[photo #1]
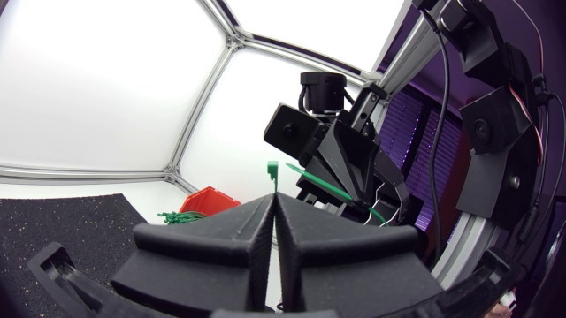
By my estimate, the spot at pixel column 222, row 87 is 90.4 cm from the camera.
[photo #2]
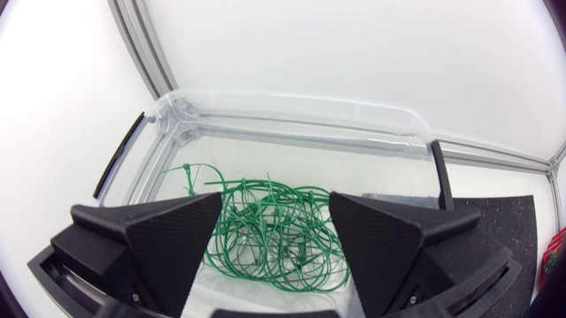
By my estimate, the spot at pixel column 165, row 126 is 37.1 cm from the camera.
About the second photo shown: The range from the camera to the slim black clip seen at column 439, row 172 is 11.2 cm.
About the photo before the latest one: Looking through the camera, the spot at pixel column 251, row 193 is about 82.8 cm away.
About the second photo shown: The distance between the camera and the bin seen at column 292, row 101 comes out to 33.8 cm.
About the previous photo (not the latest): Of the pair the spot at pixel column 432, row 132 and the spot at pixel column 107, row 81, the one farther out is the spot at pixel column 432, row 132.
